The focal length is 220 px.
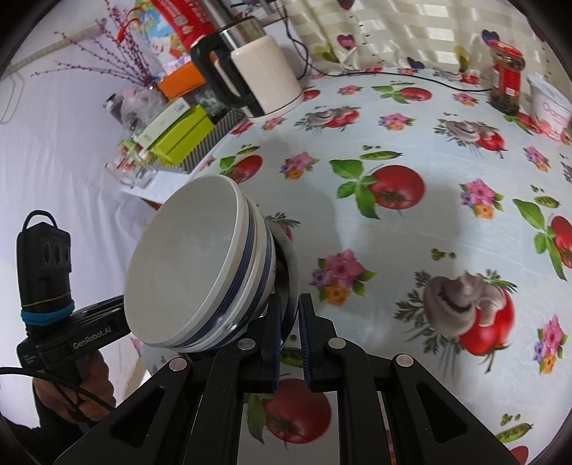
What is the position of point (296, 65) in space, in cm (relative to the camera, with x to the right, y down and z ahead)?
(3.1, -48.6, 45.7)

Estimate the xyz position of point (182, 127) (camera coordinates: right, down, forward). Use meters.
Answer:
(-0.244, -0.276, 0.428)

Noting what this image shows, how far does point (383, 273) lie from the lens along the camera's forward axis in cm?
18.3

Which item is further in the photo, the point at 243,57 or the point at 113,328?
the point at 243,57

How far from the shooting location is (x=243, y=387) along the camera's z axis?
6.5cm

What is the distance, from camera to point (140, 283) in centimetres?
13.5

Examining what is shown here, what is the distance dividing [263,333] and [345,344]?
0.03m

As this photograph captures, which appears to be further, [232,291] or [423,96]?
[423,96]

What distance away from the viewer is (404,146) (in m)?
0.24

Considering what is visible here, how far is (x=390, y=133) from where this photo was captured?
258 millimetres

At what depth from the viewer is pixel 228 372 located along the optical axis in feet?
0.20

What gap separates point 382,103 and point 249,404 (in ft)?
1.55

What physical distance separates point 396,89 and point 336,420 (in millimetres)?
509

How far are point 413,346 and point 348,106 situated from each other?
0.38 meters

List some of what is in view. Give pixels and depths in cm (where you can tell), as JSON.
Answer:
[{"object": "bowls", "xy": [186, 258], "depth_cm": 15.0}, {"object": "white tub", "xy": [551, 107]}, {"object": "red-lidded jar", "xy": [506, 79]}]

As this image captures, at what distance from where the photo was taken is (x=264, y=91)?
0.36 metres

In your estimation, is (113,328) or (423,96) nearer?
(113,328)

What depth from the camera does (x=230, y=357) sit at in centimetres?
6.9
